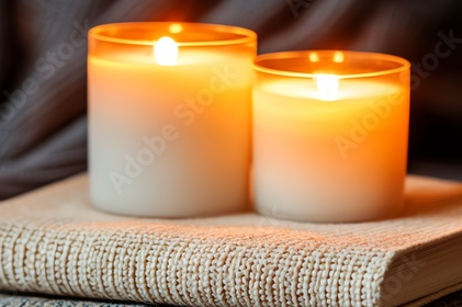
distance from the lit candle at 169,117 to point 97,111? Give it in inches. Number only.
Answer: 1.6
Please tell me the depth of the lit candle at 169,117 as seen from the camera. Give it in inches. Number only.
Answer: 30.3
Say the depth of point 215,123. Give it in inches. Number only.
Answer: 30.6
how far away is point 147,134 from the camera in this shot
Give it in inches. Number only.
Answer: 30.5
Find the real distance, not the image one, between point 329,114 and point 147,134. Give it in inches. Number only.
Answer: 3.5
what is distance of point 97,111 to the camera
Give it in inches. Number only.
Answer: 31.2
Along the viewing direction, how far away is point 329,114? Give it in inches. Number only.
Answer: 29.4
